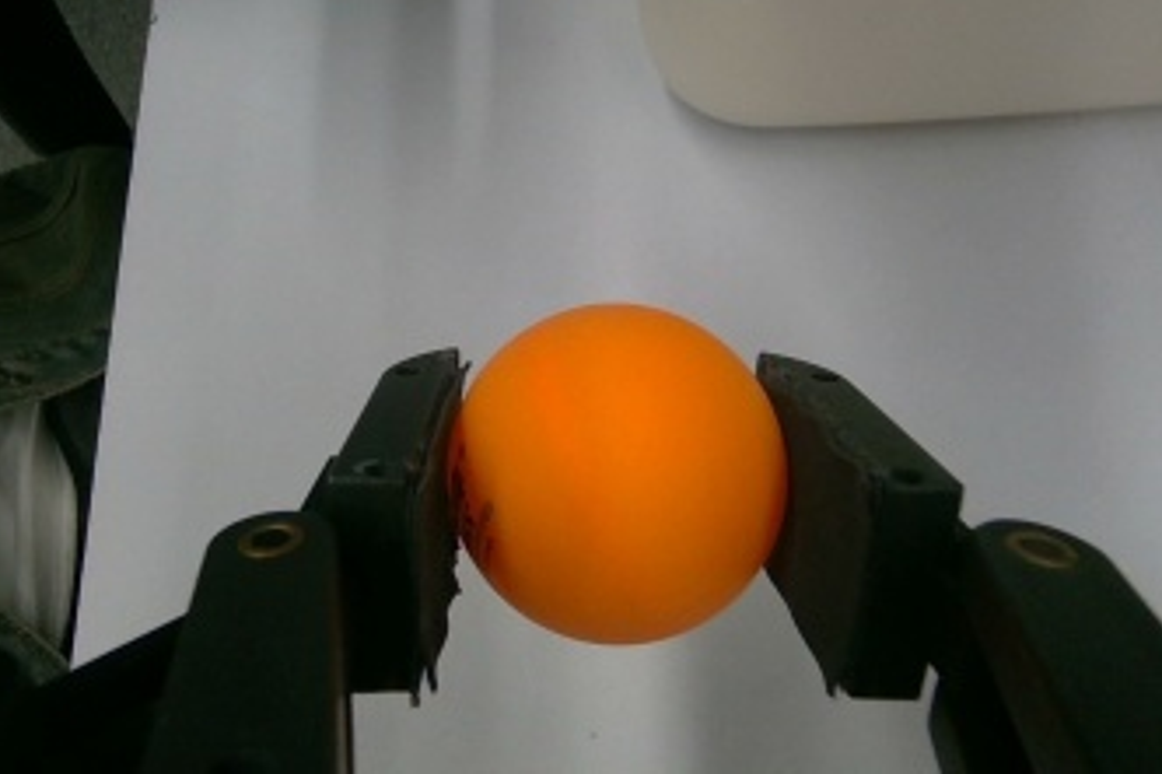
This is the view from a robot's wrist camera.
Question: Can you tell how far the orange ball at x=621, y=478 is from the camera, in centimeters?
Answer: 6.6 cm

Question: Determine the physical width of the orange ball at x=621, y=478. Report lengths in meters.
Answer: 0.032 m

